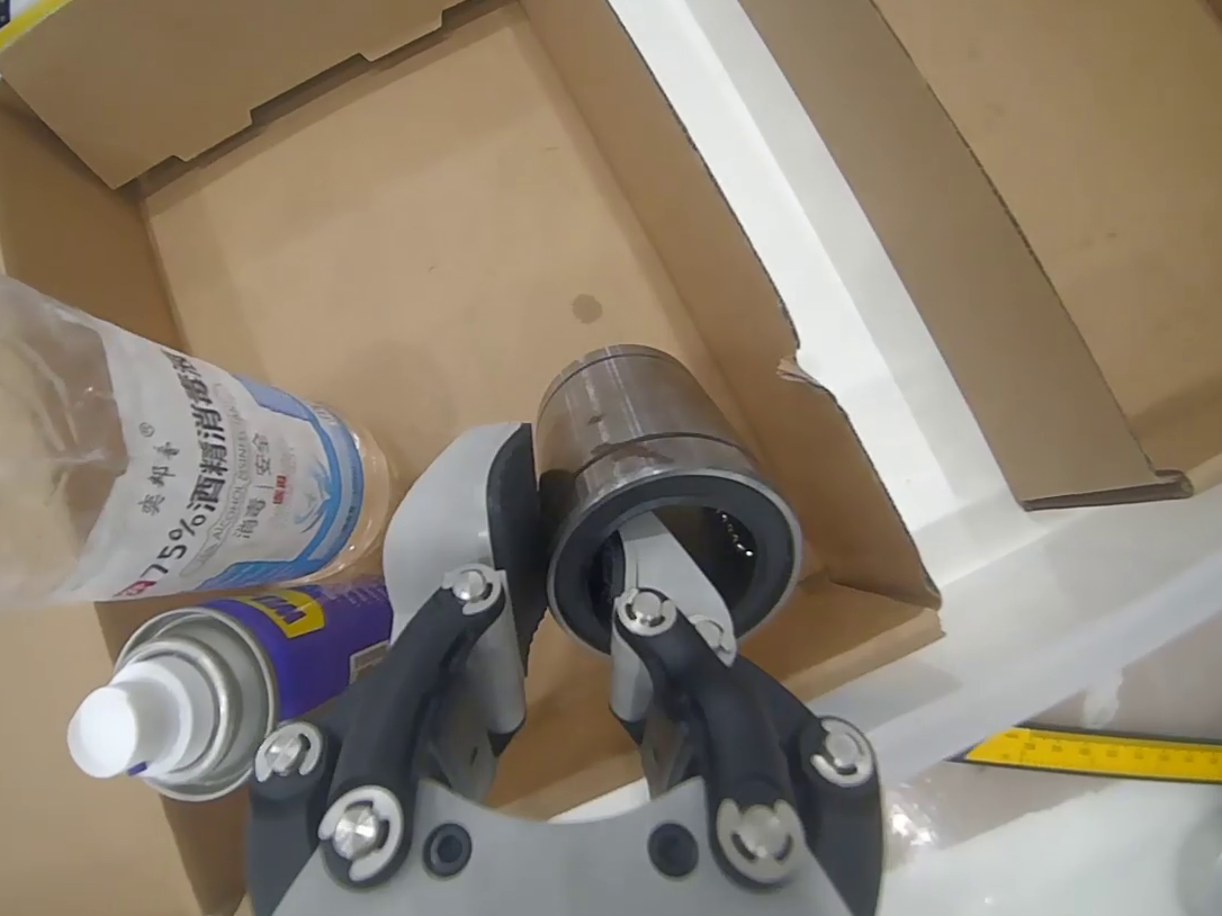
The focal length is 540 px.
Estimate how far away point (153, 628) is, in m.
0.120
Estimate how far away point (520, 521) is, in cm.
11.6
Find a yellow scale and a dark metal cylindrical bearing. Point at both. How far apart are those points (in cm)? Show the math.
Yellow scale: at (1048, 748), depth ≈ 17.1 cm
Dark metal cylindrical bearing: at (632, 439), depth ≈ 11.9 cm
Gap in the image plane ≈ 18.1 cm
Depth gap = 17.1 − 11.9 = 5.2 cm
Total distance = √(gap in the image plane² + depth gap²) = √(18.1² + 5.2²) = 18.8 cm
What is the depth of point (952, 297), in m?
0.175
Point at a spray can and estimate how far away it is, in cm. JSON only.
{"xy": [207, 679], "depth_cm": 11.1}
